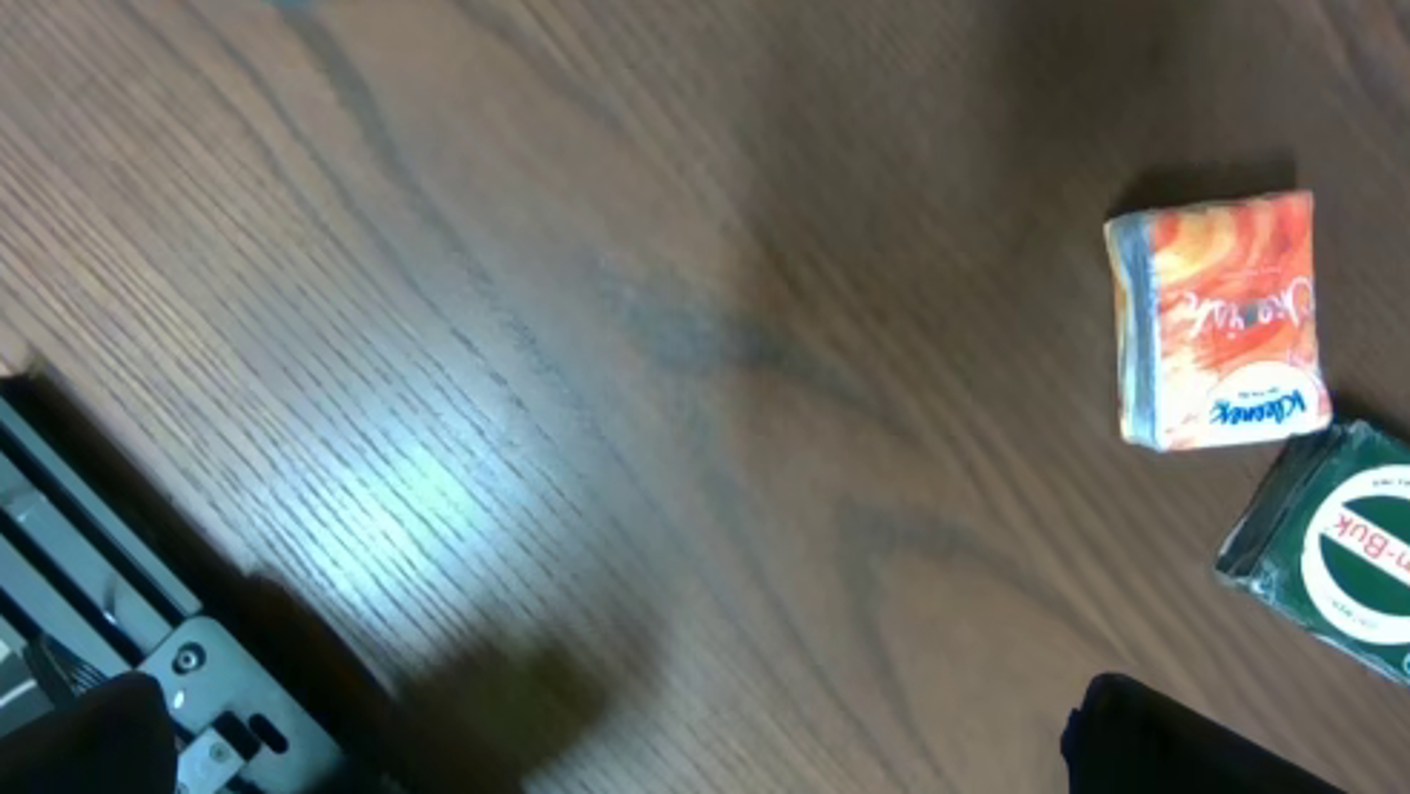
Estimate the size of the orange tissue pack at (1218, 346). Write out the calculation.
Actual size ~ 7.0 cm
Opposite edges: (1207, 209), (1227, 443)
Apparent size = sqrt((1227 - 1207)**2 + (443 - 209)**2) = 235 px
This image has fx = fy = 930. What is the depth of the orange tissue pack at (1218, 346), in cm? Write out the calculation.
Distance = focal length * actual size / apparent size = 930 * 7.0 / 235 = 27.7 cm
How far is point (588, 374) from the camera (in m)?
0.313
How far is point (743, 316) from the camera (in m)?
0.310
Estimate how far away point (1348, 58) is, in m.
0.296
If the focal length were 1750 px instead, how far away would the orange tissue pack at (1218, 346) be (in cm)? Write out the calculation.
Distance = focal length * actual size / apparent size = 1750 * 7.0 / 235 = 52.1 cm
